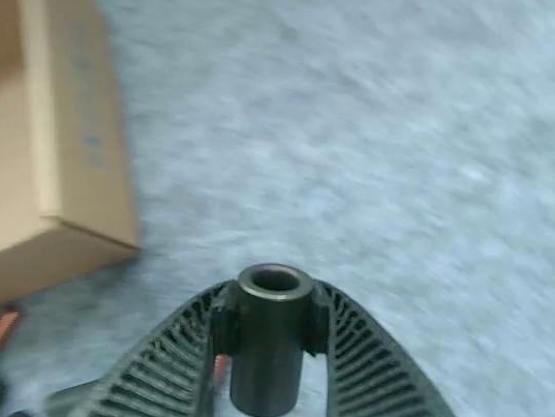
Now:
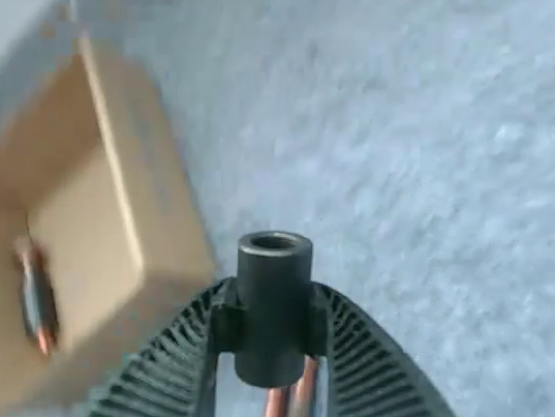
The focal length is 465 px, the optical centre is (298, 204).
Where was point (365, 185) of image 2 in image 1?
[319, 187]
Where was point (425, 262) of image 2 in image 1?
[362, 282]
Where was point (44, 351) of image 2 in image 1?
out of view
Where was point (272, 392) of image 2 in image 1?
hidden
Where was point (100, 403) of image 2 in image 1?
on the gripper
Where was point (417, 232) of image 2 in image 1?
[361, 249]
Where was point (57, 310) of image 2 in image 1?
out of view
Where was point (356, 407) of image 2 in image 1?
on the gripper
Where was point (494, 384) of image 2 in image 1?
out of view
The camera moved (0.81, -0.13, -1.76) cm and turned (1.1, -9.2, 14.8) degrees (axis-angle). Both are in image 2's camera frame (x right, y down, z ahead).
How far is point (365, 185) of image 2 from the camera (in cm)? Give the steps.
Match in image 1: (319, 187)
Lens distortion: small
Corrected for the turn = (319, 187) rotated by (-1.1, 9.2, -14.8) degrees = (390, 181)
Parallax in x = 390 − 365 = 25 px
Pixels from centre = 390 − 298 = 92 px
Depth = (focal length × move right − pixels from centre × move ahead) ÷ parallax = (465 × 0.81 − 92 × (-1.76)) ÷ 25 = (376.65 − (-161.92)) ÷ 25 = 538.57 ÷ 25 = 21.5 cm
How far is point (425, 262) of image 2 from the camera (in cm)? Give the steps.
Match in image 1: (362, 282)
Lens distortion: small
Corrected for the turn = (362, 282) rotated by (-1.1, 9.2, -14.8) degrees = (460, 265)
Parallax in x = 460 − 425 = 35 px
Pixels from centre = 460 − 298 = 162 px
Depth = (focal length × move right − pixels from centre × move ahead) ÷ parallax = (465 × 0.81 − 162 × (-1.76)) ÷ 35 = (376.65 − (-285.12)) ÷ 35 = 661.77 ÷ 35 = 18.9 cm
